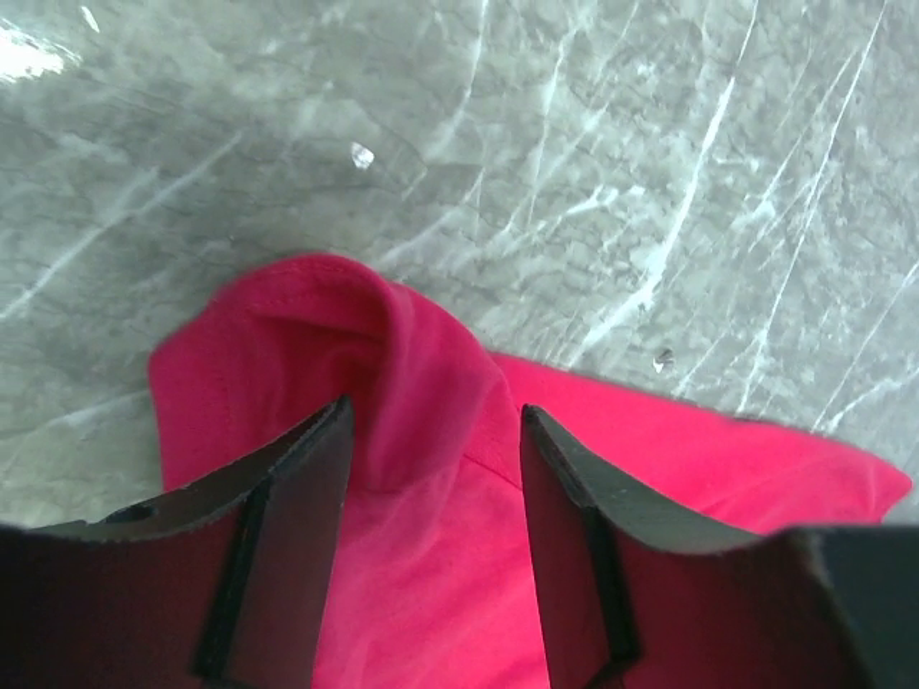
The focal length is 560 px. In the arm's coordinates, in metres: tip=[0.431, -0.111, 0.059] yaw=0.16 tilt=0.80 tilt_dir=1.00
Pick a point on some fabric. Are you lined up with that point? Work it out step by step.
Fabric: at (432, 596)
Spot straight below the gripper: (393, 387)
Gap right in the picture ≈ 0.023 m
Gap up in the picture ≈ -0.101 m
Picture right, in the arm's axes = (cos(yaw), sin(yaw)) = (cos(0.16), sin(0.16)) = (0.987, 0.159)
Picture up, in the arm's axes = (-sin(yaw), cos(yaw)) = (-0.159, 0.987)
Move = gap right × picture right + gap up × picture up = 0.023 × (0.987, 0.159) + (-0.101) × (-0.159, 0.987) = (0.039, -0.096) m
Target = tip + move = (0.431, -0.111) + (0.039, -0.096) = (0.470, -0.207) m
Distance to move = √(0.039² + (-0.096)²) = 0.104 m
Lined up (within 0.02 m)? 0.104 ≥ 0.02, so no
